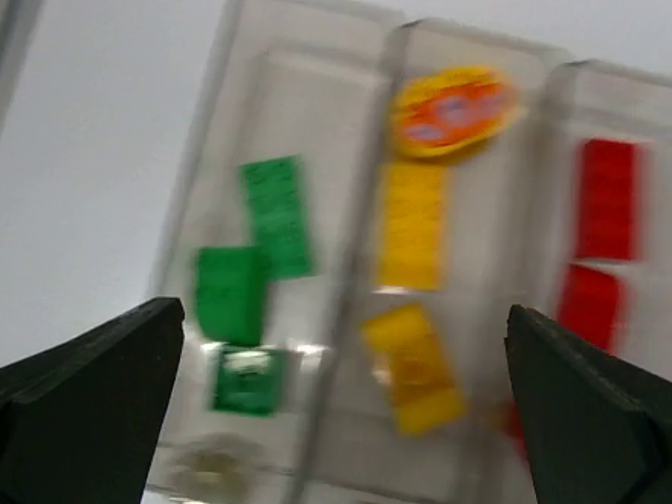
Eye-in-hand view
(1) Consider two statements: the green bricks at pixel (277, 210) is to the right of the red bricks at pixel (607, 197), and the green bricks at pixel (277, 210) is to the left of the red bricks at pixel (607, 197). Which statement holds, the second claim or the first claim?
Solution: the second claim
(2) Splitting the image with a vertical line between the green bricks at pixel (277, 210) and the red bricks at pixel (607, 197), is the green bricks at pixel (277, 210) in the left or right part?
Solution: left
